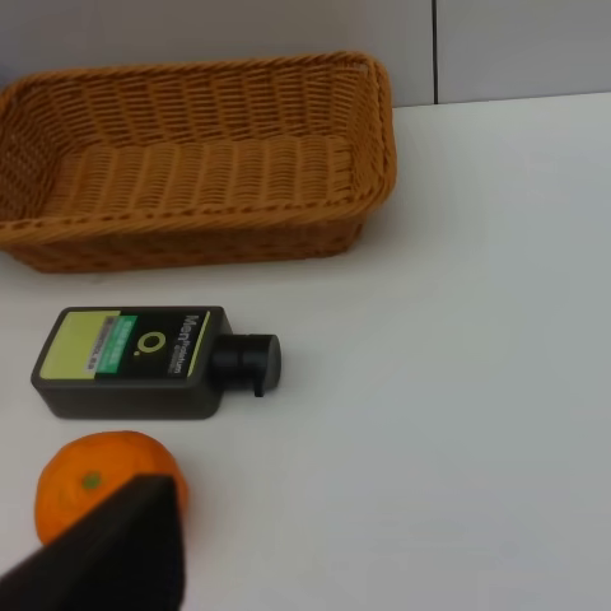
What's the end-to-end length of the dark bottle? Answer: 5.2 inches.
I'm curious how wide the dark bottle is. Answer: 2.5 inches.
